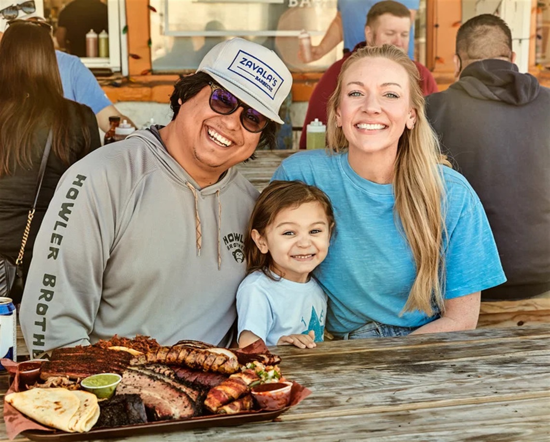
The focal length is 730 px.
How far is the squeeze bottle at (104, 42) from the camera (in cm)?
719.5
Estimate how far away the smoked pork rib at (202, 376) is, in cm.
172.4
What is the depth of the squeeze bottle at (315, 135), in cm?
485.2
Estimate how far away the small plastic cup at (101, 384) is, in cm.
160.7
